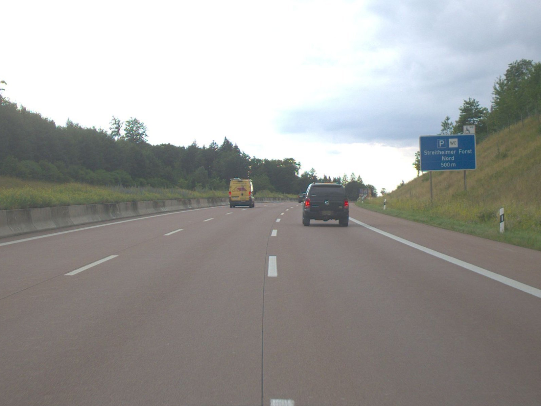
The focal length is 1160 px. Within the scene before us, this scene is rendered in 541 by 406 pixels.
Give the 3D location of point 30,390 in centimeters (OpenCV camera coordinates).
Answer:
(-179, 139, 862)

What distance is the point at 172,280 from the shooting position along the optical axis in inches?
734

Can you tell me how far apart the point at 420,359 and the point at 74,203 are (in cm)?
3699

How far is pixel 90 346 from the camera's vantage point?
430 inches

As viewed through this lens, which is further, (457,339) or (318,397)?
(457,339)

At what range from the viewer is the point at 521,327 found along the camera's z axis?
12922mm

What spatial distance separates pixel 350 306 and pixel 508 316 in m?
2.05

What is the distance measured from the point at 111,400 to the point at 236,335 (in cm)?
367

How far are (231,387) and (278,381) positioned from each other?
18.1 inches

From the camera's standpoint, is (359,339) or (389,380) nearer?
(389,380)

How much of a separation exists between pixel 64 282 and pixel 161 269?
338cm

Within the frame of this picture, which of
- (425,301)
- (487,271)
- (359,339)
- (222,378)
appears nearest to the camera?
(222,378)

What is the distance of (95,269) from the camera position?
21041 millimetres

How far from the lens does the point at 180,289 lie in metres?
17.1

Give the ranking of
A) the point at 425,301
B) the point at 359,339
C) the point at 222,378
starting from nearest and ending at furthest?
the point at 222,378 → the point at 359,339 → the point at 425,301

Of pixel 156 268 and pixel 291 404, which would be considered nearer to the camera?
pixel 291 404

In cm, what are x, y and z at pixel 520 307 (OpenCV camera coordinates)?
(324, 135, 1505)

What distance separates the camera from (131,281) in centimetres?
1846

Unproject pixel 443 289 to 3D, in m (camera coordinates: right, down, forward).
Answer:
(2.64, 1.31, 17.71)

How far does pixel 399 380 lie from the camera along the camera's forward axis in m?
9.19

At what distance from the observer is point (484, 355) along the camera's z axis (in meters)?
10.7

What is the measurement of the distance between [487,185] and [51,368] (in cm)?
7150

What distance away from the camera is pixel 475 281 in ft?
63.1
